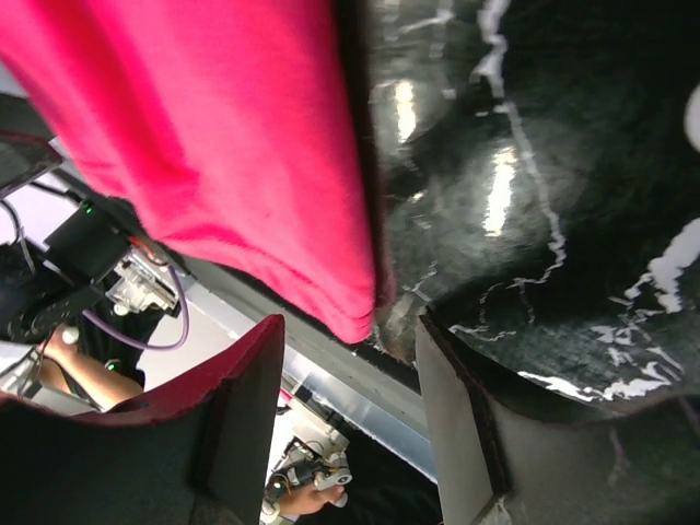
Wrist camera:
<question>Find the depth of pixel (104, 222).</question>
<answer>16.6 inches</answer>
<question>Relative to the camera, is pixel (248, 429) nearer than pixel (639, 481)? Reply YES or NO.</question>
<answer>NO</answer>
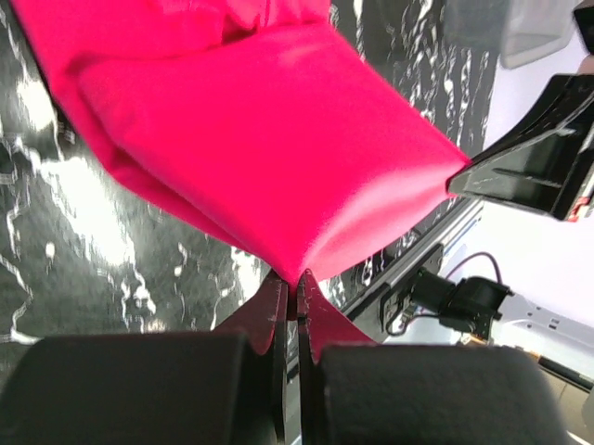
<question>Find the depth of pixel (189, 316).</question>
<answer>12.1 inches</answer>
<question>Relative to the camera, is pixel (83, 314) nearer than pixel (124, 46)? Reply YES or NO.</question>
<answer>NO</answer>
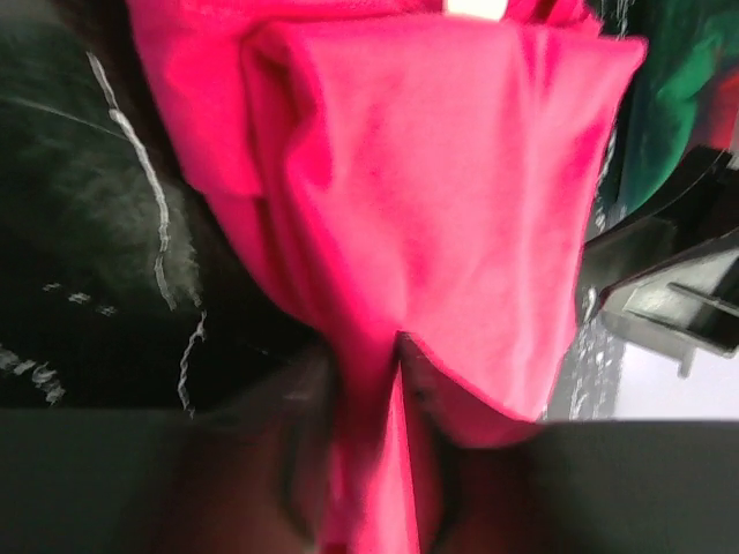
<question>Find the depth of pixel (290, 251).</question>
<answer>4.3 inches</answer>
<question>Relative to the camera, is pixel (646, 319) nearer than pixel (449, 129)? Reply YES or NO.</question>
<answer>NO</answer>
